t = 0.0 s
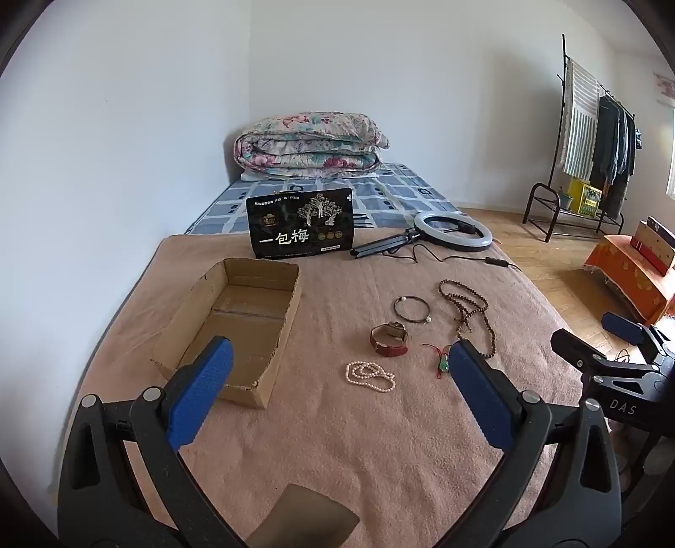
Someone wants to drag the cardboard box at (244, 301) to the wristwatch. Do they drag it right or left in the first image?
Right
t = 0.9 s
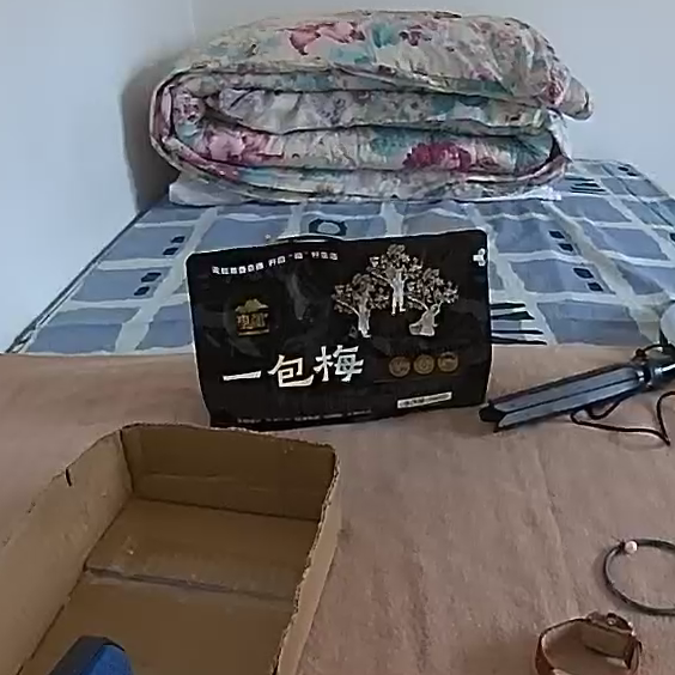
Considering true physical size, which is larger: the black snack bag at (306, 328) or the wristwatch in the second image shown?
The black snack bag
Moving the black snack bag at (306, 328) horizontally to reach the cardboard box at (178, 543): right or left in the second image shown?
Left
